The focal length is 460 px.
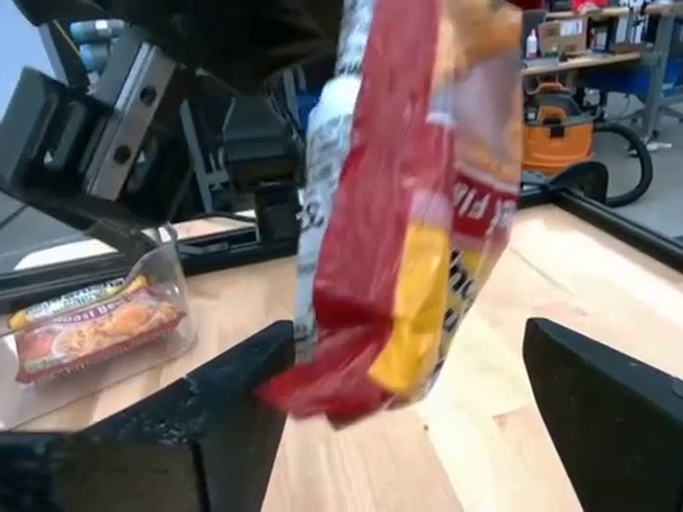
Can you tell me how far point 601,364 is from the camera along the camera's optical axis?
7.6cm

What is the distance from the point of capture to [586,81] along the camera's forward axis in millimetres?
3269

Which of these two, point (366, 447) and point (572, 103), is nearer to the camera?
point (366, 447)

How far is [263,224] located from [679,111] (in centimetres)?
395.1

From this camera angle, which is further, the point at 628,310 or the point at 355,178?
the point at 628,310

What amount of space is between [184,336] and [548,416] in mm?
357

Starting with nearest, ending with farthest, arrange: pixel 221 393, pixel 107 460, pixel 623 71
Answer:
pixel 107 460 → pixel 221 393 → pixel 623 71

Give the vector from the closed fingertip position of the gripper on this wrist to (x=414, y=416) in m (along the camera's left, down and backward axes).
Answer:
(-0.035, 0.091, -0.205)

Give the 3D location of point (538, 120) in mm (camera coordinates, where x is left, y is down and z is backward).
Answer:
(-1156, -797, -2635)

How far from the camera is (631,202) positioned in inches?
97.85

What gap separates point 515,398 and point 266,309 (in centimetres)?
24.7

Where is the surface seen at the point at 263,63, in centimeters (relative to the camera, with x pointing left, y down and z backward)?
(2.5, -6.2, -14.9)

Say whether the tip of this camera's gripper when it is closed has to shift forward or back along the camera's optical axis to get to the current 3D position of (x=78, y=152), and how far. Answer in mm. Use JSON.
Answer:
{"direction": "forward", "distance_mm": 31}

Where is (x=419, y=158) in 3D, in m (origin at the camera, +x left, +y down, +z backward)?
(-0.012, -0.014, -0.068)

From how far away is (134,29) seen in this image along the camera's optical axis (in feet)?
0.439

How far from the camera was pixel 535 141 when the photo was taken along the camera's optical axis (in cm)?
262.2

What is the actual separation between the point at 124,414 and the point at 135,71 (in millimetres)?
115

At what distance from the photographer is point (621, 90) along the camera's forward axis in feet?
10.292

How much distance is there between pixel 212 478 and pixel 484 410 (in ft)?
0.924

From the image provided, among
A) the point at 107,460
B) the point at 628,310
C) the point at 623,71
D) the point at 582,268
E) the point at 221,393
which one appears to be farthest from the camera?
the point at 623,71

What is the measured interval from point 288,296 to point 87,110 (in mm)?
349

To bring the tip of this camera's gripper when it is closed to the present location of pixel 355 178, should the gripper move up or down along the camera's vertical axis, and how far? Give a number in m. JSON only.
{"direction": "up", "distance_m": 0.031}

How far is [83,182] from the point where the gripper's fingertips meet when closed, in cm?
10.8

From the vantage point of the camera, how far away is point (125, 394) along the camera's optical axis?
37.3 centimetres

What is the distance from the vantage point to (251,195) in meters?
0.537

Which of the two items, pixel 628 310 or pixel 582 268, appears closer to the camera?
pixel 628 310

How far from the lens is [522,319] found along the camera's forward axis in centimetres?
39.2
